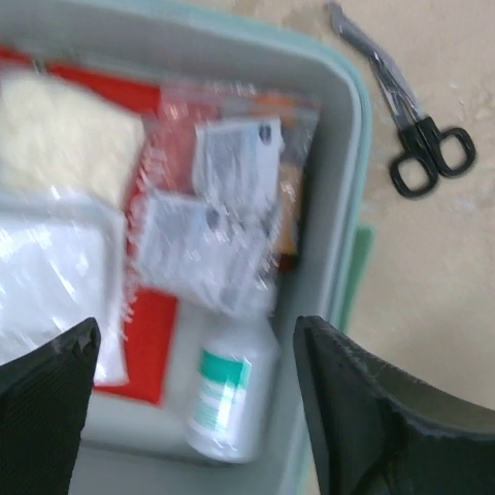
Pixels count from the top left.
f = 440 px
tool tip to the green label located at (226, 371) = 10.1 centimetres
